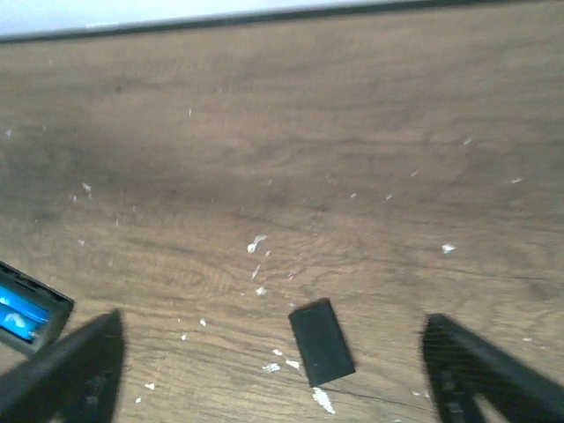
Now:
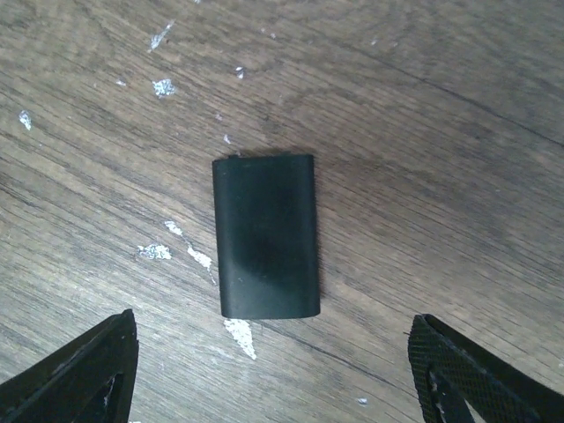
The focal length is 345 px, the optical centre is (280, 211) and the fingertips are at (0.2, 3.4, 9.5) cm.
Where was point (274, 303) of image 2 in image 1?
[332, 371]
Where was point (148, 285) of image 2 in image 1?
[271, 387]
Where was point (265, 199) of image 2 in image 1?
[314, 324]
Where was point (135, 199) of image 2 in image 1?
[257, 344]
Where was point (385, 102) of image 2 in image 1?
[351, 270]
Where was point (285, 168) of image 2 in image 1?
[319, 309]
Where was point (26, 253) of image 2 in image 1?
[207, 389]
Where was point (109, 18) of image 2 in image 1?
[234, 270]
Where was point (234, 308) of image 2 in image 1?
[315, 380]
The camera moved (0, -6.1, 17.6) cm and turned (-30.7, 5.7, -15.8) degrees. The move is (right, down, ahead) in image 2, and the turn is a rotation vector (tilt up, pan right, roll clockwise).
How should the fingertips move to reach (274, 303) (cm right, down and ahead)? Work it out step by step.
Match in image 1: (332, 371)
Lens distortion: small
Corrected for the turn = (332, 371) rotated by (30.7, -5.7, 15.8) degrees = (277, 180)
Disparity in y = 180 - 303 = -123 px
Pixels from centre = 180 - 211 = -31 px
Depth = (focal length · move down - pixels from centre · move ahead) / disparity = (345 · (-6.1) - (-31) · 17.6) / (-123) = (-2104.5 - (-545.6)) / (-123) = -1558.9 / (-123) = 12.7 cm
Right of the camera = (x - centre x) · depth / focal length = (274 - 280) · 12.7 / 345 = -0.2 cm
Down from the camera = (y - centre y) · depth / focal length = (303 - 211) · 12.7 / 345 = 3.4 cm
Offset = (right, down, depth) - fingertips = (-0.2, 3.4, 12.7) - (0.2, 3.4, 9.5) = (-0.4, 0.0, 3.2) cm
Between the fingers? no
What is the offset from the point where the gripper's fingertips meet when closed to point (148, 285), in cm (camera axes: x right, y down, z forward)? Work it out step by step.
Match in image 1: (271, 387)
Lens distortion: small
Corrected for the turn = (271, 387) rotated by (30.7, -5.7, 15.8) degrees = (220, 179)
Disparity in y = 179 - 285 = -106 px
Pixels from centre = 179 - 211 = -32 px
Depth = (focal length · move down - pixels from centre · move ahead) / disparity = (345 · (-6.1) - (-32) · 17.6) / (-106) = (-2104.5 - (-563.2)) / (-106) = -1541.3 / (-106) = 14.5 cm
Right of the camera = (x - centre x) · depth / focal length = (148 - 280) · 14.5 / 345 = -5.5 cm
Down from the camera = (y - centre y) · depth / focal length = (285 - 211) · 14.5 / 345 = 3.1 cm
Offset = (right, down, depth) - fingertips = (-5.5, 3.1, 14.5) - (0.2, 3.4, 9.5) = (-5.7, -0.3, 5.0) cm
Between the fingers? no
